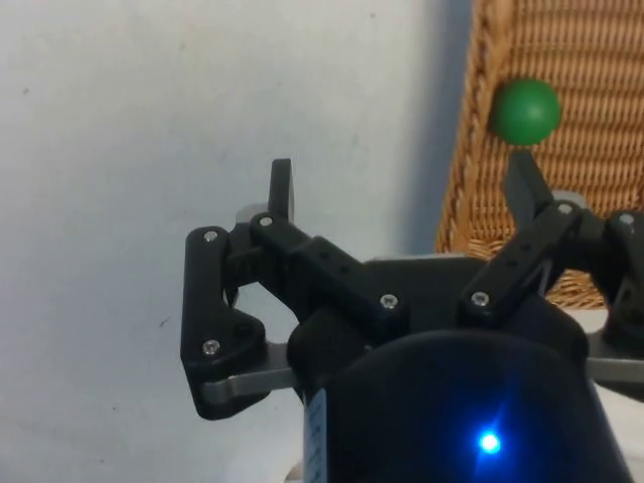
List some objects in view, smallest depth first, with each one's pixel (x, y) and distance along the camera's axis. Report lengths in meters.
1. green ball: [525, 111], 0.402 m
2. brown wicker basket: [591, 52], 0.408 m

